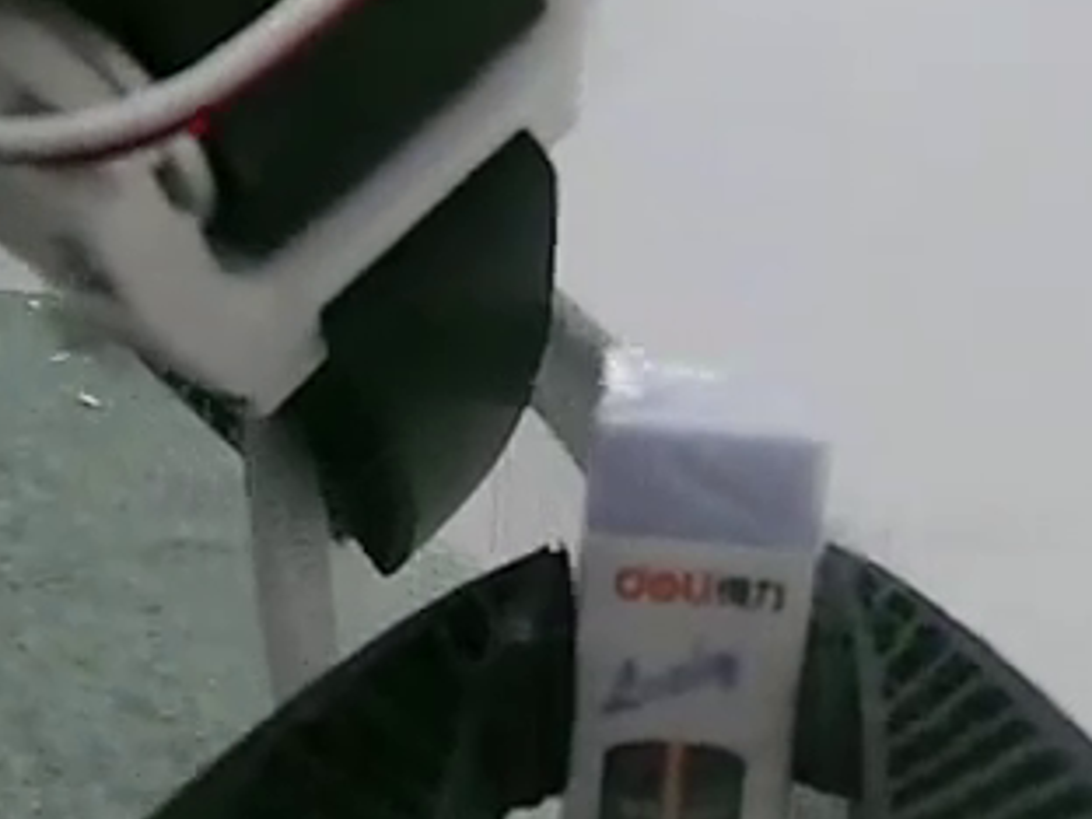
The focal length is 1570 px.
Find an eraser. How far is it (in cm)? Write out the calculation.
Pixel: (694, 757)
Edge pixels: (573, 732), (789, 752)
Span in the image = sqrt((789 - 573)^2 + (752 - 732)^2) = 217 px
True span: about 1.7 cm
Distance from the camera = focal length * true span / span in the image = 1570 * 1.7 / 217 = 12.3 cm
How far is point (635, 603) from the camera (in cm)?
11.9
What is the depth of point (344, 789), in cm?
9.4
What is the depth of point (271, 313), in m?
0.12
